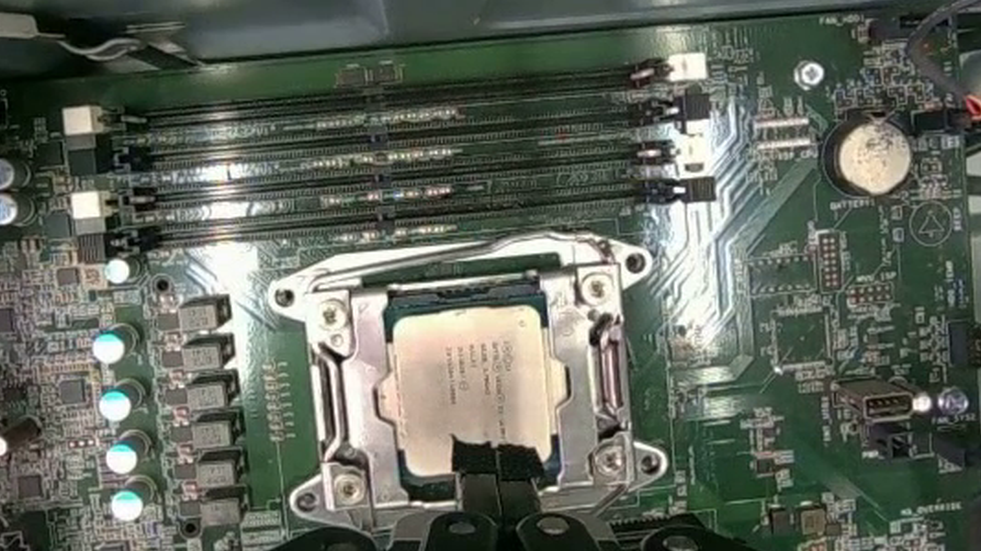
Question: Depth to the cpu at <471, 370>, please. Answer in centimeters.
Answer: Roughly 19.1 cm.

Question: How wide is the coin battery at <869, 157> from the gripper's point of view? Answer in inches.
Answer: Roughly 0.9 in.

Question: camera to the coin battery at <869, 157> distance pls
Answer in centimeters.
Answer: Roughly 19.5 cm.

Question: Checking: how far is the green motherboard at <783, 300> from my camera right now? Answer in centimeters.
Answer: Roughly 20.2 cm.

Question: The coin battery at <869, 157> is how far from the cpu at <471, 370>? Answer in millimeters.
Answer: Roughly 122 mm.

